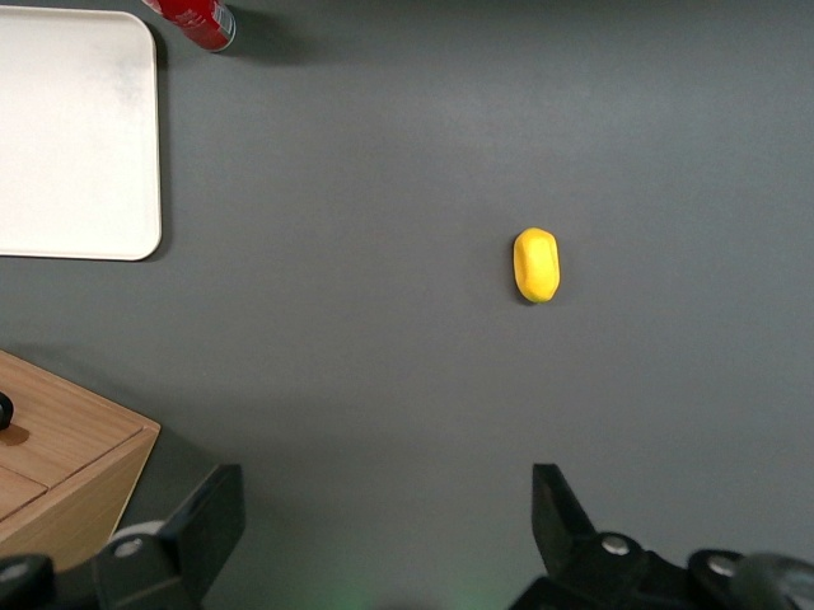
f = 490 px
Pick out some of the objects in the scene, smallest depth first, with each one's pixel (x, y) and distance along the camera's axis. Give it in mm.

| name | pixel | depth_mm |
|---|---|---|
| wooden box | [73, 458] | 481 |
| yellow object | [536, 258] | 521 |
| white tray | [79, 176] | 545 |

